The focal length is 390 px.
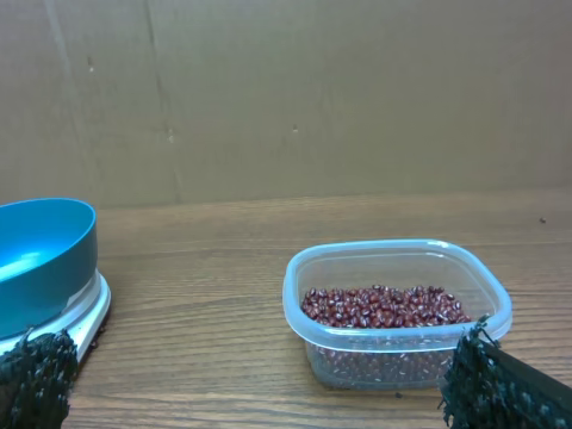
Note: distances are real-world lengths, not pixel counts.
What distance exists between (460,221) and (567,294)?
0.546 ft

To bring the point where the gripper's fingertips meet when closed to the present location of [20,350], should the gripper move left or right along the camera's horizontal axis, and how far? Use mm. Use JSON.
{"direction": "left", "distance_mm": 49}

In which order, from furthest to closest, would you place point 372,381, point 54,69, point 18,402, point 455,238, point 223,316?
point 54,69 → point 455,238 → point 223,316 → point 372,381 → point 18,402

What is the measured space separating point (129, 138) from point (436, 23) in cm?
47.0

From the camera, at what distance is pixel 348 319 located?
0.306 m

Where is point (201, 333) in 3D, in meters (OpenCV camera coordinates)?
(-0.079, 0.111, 0.360)

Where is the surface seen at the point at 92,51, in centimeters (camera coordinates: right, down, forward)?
(-27.5, -23.1, 53.2)

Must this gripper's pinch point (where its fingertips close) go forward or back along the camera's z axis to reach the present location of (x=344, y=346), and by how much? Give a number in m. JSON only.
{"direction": "forward", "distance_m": 0.159}

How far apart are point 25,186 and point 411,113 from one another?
2.065 ft

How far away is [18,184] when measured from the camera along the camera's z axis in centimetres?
62.0

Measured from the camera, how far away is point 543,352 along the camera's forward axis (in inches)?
12.89

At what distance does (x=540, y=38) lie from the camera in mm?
534

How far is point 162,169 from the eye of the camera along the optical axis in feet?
2.007

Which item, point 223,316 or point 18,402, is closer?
point 18,402

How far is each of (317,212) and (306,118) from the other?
5.55 inches

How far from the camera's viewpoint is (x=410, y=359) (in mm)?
264

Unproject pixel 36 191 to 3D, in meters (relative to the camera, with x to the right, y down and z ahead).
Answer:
(-0.420, -0.039, 0.626)

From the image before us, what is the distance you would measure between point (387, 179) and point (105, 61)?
45.8 centimetres

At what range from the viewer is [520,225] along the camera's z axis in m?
0.518

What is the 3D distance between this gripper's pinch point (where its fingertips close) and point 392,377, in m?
0.219

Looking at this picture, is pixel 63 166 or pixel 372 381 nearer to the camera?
pixel 372 381

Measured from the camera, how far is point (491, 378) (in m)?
0.082

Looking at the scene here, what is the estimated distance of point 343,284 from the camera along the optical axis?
0.356 metres

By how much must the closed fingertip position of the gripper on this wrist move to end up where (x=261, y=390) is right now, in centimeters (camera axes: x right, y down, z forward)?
(-1.4, 10.3, 20.8)

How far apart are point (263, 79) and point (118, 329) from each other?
0.380 metres

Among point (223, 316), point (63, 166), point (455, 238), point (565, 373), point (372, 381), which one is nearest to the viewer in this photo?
point (372, 381)

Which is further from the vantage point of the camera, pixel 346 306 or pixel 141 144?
pixel 141 144
